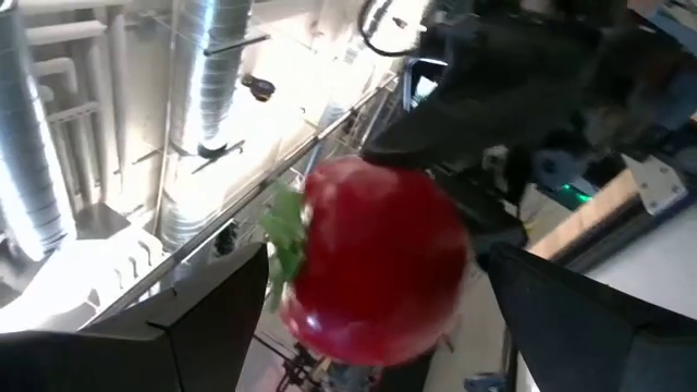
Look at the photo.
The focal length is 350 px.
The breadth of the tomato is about 4 centimeters.
